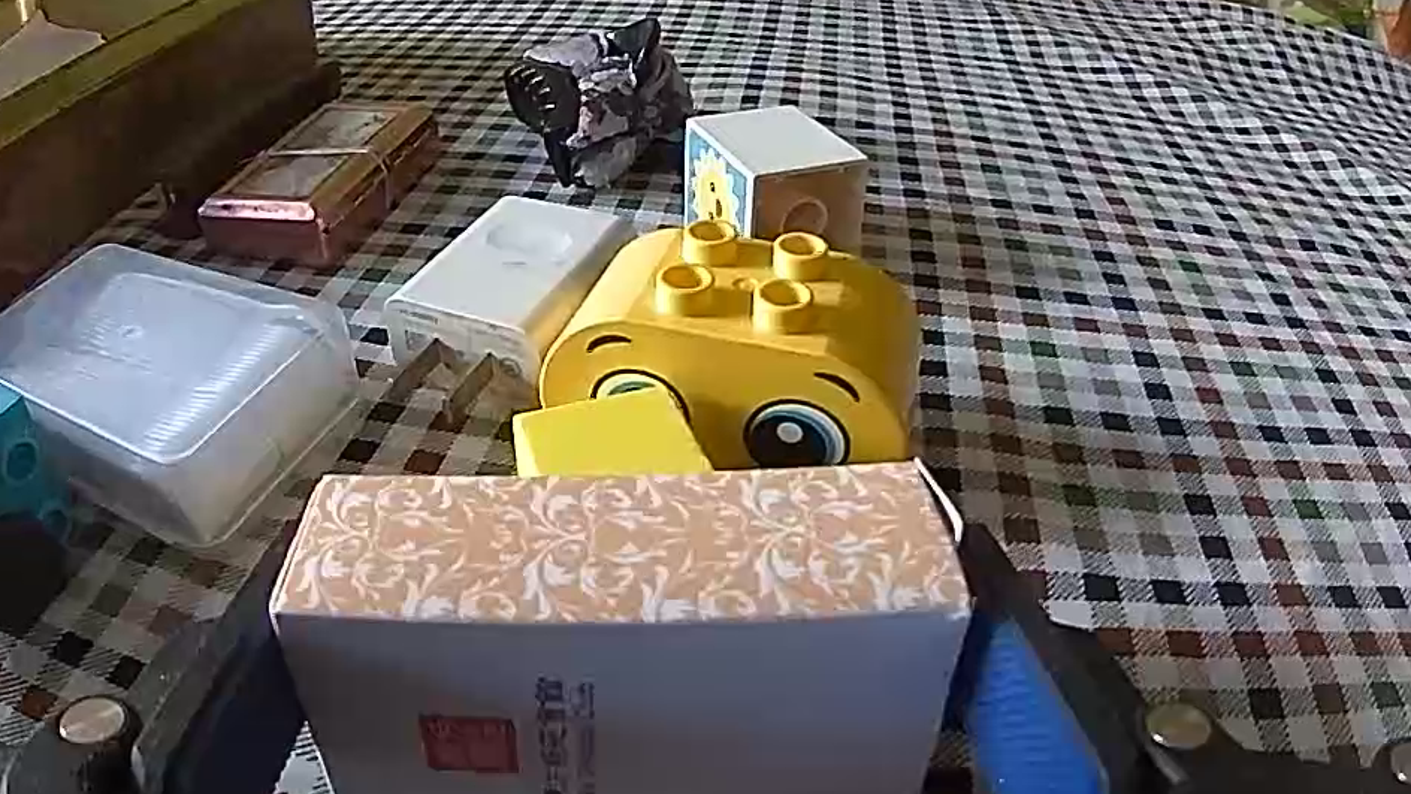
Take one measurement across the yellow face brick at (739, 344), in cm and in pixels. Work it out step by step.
Actual size ≈ 5.9 cm
Edges: (557, 336), (918, 353)
Size in pixels = √((918 − 557)² + (353 − 336)²) = 361 px
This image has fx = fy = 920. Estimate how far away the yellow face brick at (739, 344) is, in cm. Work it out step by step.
Distance from the camera = focal length × actual size ÷ size in pixels = 920 × 5.9 ÷ 361 = 15.0 cm
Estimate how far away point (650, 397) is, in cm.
14.0
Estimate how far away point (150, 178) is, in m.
0.278
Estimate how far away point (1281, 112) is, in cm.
34.0
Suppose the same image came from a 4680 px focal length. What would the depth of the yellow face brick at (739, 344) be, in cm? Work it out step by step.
Distance from the camera = focal length × actual size ÷ size in pixels = 4680 × 5.9 ÷ 361 = 76.5 cm
